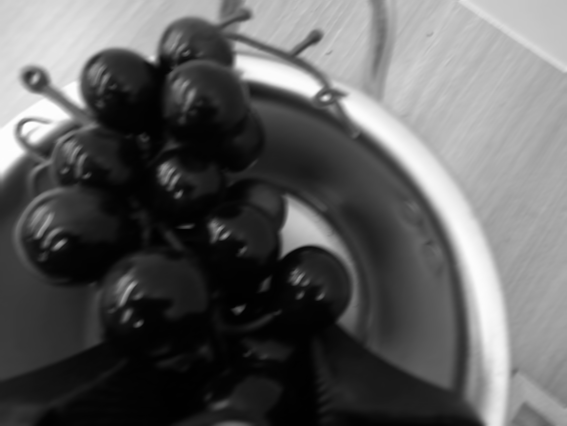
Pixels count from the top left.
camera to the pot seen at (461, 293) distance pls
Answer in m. The pot seen at (461, 293) sits about 0.094 metres away.
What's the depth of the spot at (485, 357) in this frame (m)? Estimated at 0.088 metres.
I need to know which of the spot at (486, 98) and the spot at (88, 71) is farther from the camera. I'd go with the spot at (486, 98).
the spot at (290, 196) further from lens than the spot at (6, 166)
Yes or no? yes
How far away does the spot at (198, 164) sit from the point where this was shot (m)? Looks like 0.086 metres.
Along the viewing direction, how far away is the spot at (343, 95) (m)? The depth is 0.101 metres.
